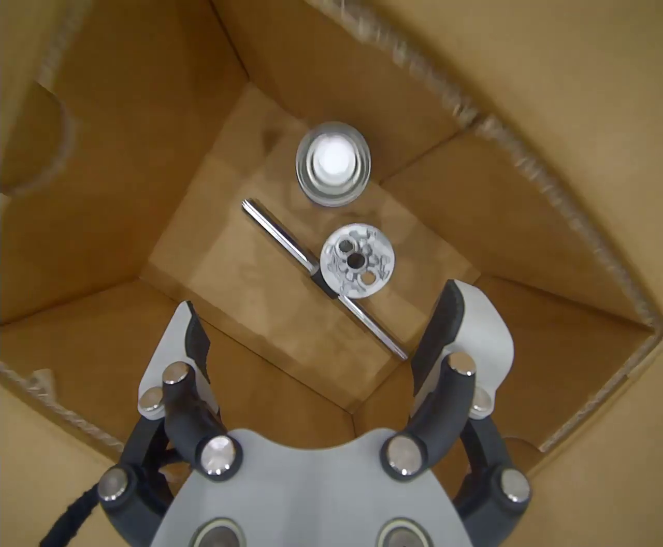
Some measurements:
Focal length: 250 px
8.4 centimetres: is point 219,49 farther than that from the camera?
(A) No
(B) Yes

(B) Yes

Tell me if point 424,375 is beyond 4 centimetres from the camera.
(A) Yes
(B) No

(A) Yes

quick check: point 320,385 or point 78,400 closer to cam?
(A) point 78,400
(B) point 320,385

(A) point 78,400

